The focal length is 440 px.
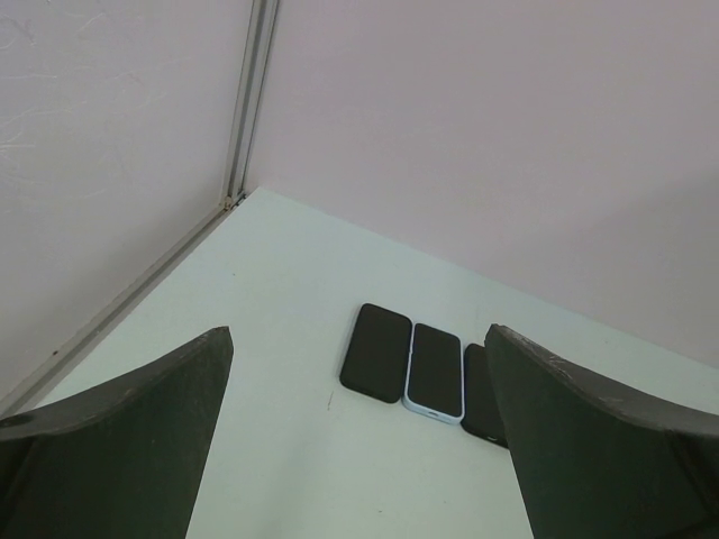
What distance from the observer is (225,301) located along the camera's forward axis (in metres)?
0.551

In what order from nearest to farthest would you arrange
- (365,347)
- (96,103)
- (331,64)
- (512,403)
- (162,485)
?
(162,485) → (512,403) → (96,103) → (365,347) → (331,64)

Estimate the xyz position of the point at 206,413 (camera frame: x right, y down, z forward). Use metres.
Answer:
(-0.045, 0.040, 0.124)

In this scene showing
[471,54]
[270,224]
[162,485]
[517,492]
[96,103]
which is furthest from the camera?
[270,224]

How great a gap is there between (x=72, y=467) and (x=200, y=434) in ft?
0.173

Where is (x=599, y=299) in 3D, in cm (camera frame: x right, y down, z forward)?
(42.2, 4.6, 78.0)

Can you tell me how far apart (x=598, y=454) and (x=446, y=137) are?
0.657m

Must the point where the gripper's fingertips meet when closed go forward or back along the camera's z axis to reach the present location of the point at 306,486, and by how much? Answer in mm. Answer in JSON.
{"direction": "forward", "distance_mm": 254}

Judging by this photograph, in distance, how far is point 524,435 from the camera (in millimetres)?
113

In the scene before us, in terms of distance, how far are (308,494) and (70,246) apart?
0.331 metres

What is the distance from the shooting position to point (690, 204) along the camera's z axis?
0.665m

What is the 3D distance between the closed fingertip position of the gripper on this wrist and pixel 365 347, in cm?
40.9

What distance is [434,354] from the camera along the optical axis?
58.3 cm

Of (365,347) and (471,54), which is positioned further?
(471,54)

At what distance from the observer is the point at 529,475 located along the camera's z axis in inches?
4.30

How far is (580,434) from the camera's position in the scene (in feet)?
0.273

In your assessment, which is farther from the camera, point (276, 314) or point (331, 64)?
point (331, 64)

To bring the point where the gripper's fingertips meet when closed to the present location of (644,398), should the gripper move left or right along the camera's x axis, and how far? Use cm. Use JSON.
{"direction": "right", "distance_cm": 5.5}

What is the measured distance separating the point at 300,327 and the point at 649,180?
56.3 cm

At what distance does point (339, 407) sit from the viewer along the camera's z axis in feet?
1.585

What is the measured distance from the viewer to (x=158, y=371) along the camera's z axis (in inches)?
3.96

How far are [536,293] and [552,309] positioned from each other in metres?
0.039

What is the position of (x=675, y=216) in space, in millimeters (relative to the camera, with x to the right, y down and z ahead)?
(487, -89, 678)

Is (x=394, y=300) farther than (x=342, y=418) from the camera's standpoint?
Yes

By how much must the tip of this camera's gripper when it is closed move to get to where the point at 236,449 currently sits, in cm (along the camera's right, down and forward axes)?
(-11.7, 14.8, 26.1)

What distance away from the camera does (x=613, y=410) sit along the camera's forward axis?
0.075m

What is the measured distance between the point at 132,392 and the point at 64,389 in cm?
39.4
